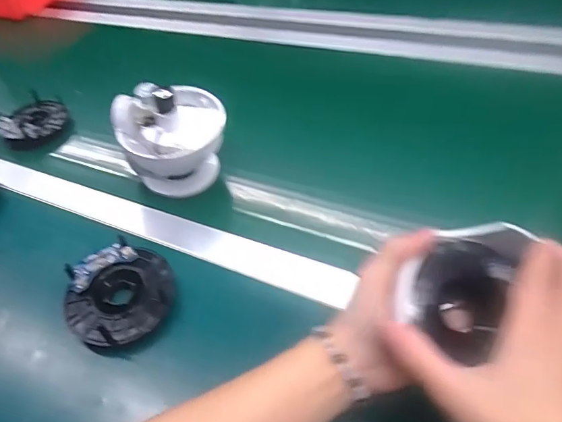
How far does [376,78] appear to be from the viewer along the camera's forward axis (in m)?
0.806

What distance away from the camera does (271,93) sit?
2.642 feet

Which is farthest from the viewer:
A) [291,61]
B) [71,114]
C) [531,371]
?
[291,61]

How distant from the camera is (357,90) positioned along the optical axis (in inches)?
32.12

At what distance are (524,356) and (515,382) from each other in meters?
0.016

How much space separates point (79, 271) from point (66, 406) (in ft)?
0.388

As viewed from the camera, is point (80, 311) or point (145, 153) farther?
point (145, 153)

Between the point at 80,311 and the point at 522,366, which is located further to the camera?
the point at 80,311

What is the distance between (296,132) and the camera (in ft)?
2.731

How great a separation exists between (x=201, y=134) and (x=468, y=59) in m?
0.526

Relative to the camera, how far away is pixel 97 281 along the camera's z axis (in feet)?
1.216

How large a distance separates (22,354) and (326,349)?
0.907 ft

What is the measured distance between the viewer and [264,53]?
78.5cm

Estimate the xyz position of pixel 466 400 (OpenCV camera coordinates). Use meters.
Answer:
(0.094, 0.099, 0.237)

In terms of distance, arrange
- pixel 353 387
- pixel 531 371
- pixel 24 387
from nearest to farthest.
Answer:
1. pixel 531 371
2. pixel 353 387
3. pixel 24 387

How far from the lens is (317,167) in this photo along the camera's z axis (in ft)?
2.772

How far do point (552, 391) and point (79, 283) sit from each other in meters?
0.348

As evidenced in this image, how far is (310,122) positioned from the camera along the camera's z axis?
0.831m

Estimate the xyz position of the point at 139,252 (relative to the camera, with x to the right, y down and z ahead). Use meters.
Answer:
(-0.139, 0.041, 0.390)

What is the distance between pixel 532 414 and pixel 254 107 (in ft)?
2.197

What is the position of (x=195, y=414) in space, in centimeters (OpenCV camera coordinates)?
(-5.2, 12.2, 24.2)

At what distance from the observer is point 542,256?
0.287 metres

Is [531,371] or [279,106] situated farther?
[279,106]
